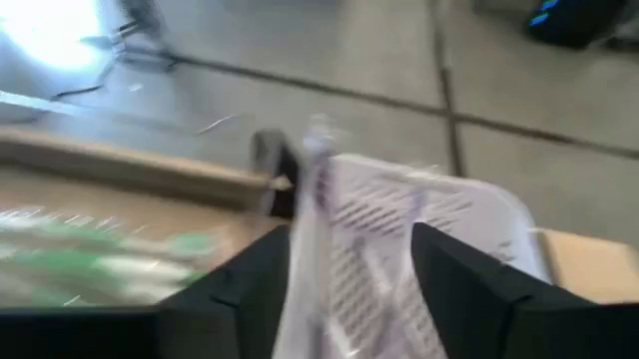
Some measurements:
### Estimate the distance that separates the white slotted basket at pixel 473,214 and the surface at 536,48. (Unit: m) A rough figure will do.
About 2.86 m.

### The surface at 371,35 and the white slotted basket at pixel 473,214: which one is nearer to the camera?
the white slotted basket at pixel 473,214

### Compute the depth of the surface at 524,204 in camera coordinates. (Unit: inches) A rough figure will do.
The depth is 58 in.

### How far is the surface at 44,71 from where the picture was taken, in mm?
1485 mm.

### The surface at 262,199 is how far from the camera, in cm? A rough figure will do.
About 27 cm.

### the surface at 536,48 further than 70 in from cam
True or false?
true

